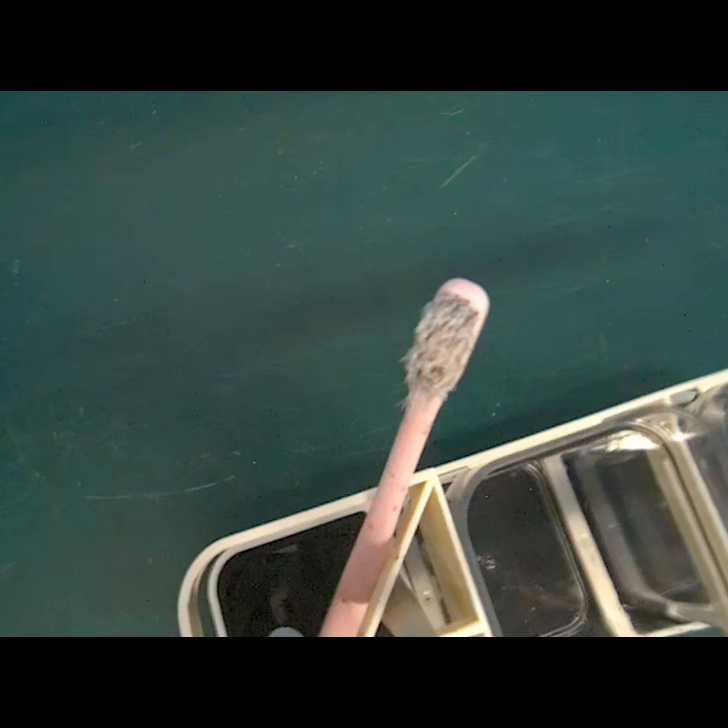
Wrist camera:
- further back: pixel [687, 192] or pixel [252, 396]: pixel [687, 192]
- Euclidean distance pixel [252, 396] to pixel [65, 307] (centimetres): 9
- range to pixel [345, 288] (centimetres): 29
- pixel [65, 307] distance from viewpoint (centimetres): 27
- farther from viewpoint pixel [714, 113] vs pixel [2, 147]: pixel [714, 113]
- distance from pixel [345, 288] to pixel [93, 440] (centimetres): 13
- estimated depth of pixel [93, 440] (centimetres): 26
